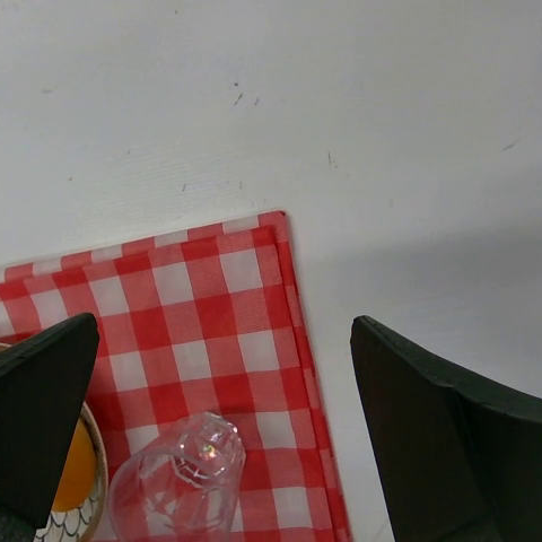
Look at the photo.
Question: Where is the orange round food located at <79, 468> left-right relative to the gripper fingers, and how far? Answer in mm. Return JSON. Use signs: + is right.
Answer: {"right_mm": -120}

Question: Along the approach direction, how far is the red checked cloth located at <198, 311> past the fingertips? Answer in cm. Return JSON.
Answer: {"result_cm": 11.9}

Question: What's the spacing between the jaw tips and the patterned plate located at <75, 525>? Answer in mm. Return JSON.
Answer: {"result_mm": 328}

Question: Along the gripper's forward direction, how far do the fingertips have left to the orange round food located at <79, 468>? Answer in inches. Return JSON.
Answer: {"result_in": 0.8}

